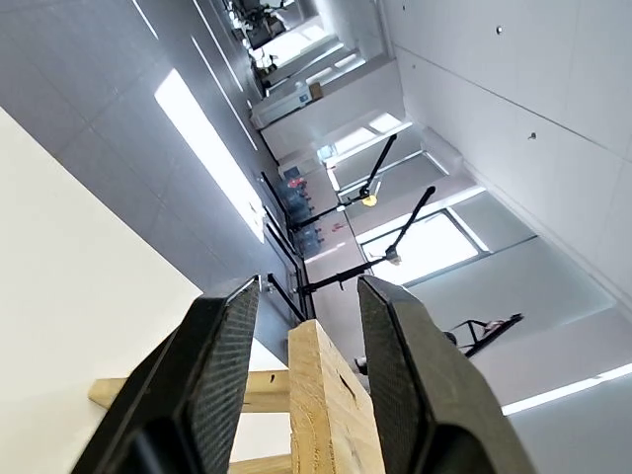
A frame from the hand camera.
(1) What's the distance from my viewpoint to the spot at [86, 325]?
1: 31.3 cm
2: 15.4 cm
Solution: 1
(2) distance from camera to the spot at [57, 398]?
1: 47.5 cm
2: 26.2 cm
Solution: 2
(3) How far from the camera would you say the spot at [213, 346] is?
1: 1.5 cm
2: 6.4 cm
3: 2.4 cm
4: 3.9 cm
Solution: 2
